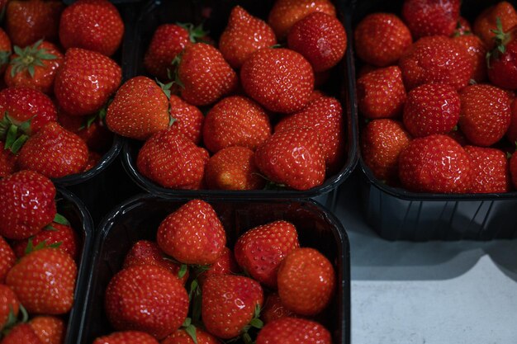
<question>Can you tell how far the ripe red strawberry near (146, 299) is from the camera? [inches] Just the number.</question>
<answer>17.2</answer>
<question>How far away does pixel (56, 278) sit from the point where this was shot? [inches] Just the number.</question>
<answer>17.1</answer>
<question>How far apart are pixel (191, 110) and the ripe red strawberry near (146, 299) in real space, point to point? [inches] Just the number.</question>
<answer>5.0</answer>
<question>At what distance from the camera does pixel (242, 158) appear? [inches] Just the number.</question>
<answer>19.3</answer>
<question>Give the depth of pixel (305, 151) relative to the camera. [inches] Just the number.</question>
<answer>18.6</answer>
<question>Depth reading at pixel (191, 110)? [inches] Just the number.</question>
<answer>20.5</answer>
